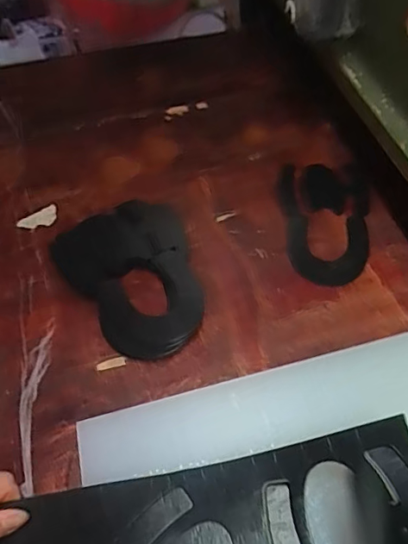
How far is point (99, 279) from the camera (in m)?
0.503
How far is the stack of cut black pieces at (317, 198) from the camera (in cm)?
56.8
